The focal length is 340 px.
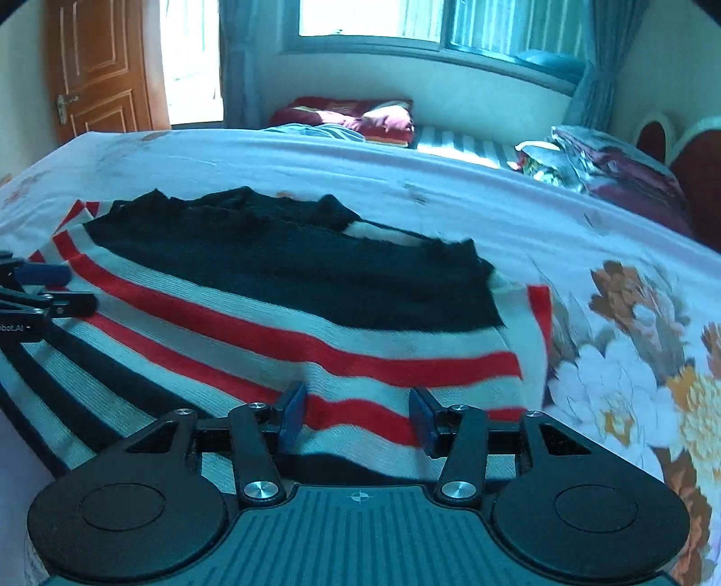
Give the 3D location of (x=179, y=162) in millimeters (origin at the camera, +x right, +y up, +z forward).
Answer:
(-254, 209, 391)

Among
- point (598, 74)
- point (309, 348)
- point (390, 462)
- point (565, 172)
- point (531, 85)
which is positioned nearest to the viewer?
point (390, 462)

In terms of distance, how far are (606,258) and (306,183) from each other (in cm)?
33.3

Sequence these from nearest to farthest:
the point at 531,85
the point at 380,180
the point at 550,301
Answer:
the point at 550,301 → the point at 380,180 → the point at 531,85

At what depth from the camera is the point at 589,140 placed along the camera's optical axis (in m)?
0.77

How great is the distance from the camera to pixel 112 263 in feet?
0.74

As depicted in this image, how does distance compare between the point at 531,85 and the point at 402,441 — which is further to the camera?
the point at 531,85

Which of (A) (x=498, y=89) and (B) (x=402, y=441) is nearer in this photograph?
(B) (x=402, y=441)

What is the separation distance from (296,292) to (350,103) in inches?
63.84

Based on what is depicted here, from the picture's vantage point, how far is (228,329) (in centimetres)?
17.9

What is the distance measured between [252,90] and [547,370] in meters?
1.96

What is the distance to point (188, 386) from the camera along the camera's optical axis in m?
0.16

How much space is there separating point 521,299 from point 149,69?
2.76 meters

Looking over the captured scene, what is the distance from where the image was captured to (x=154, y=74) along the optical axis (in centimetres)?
165.9

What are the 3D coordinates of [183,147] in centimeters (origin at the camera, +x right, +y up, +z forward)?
(-28.1, 26.1, 43.5)

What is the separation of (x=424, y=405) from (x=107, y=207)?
0.39 metres

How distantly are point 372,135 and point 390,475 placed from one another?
1285 millimetres

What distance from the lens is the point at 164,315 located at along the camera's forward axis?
0.614ft

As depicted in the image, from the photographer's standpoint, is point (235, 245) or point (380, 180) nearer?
point (235, 245)

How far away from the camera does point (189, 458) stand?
6.6 cm

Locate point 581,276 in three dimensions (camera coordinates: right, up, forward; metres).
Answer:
(0.203, 0.032, 0.259)

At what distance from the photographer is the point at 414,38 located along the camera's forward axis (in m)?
1.34

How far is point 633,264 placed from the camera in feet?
0.91
